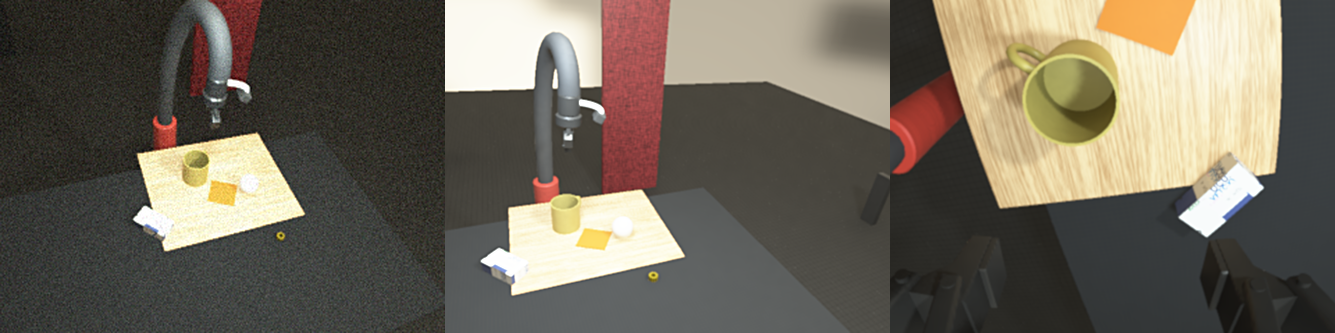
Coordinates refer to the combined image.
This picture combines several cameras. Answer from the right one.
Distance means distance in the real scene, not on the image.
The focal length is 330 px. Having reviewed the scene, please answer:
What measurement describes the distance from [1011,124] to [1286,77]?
1.145 feet

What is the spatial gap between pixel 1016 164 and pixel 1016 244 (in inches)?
46.62

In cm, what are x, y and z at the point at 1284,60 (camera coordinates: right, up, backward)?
(21.0, 12.9, -35.8)

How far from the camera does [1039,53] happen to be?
33.4 cm

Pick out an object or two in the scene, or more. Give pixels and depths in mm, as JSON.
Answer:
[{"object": "tile", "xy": [1150, 10], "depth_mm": 331}, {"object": "box", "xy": [1218, 194], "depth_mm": 413}, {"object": "mug", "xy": [1069, 90], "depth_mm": 377}]

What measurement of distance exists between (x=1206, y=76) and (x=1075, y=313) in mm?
1728

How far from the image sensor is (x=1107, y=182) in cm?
44.4

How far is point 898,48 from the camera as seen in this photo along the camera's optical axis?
103.5cm

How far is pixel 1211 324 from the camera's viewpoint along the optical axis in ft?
2.033

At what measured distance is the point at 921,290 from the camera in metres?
0.075

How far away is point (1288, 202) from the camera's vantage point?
0.464m

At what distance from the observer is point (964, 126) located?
1205 millimetres

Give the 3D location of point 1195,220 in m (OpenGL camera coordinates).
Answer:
(0.111, -0.071, -0.433)

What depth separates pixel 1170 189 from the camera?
45.0cm
